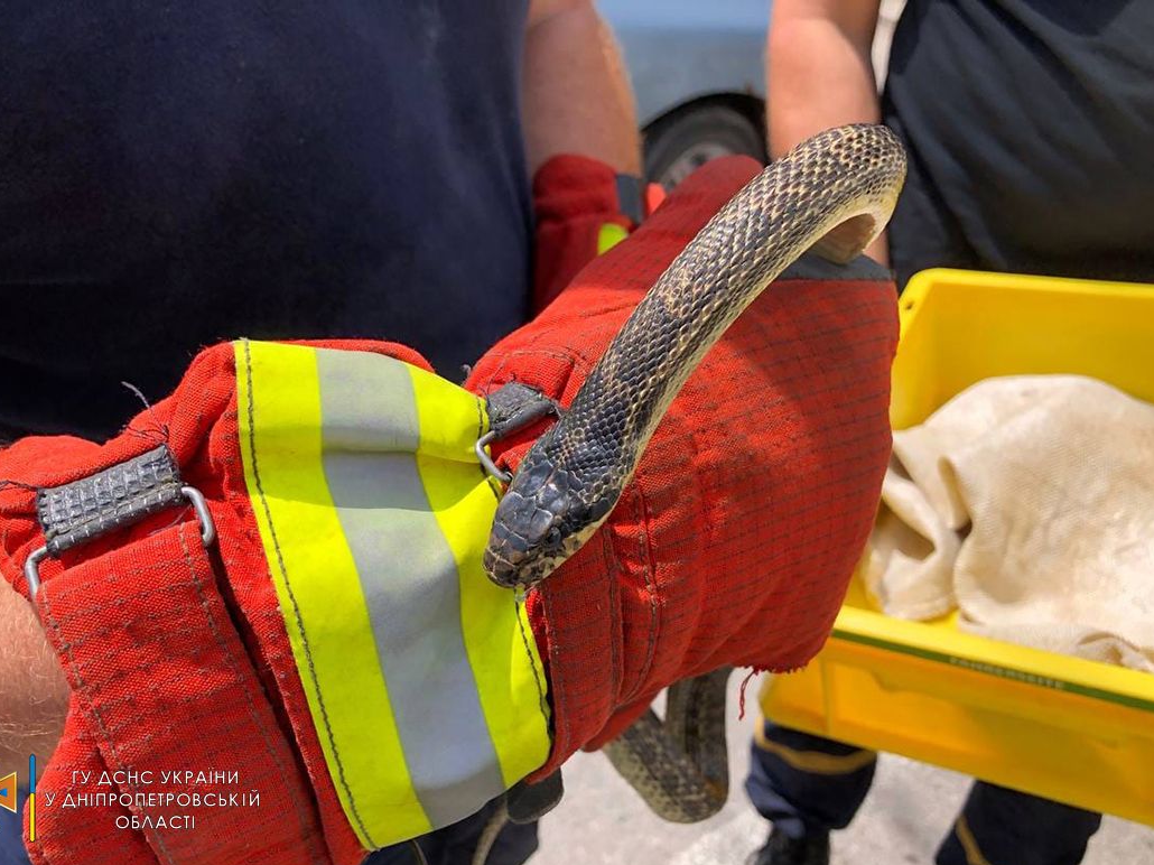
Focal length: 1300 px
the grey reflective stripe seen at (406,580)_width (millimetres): 21
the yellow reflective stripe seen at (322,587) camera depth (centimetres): 27.6
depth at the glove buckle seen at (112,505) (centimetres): 27.3
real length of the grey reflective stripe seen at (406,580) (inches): 4.2
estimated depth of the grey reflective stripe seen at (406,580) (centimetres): 28.6
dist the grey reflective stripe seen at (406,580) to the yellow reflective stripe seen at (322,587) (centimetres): 2.0
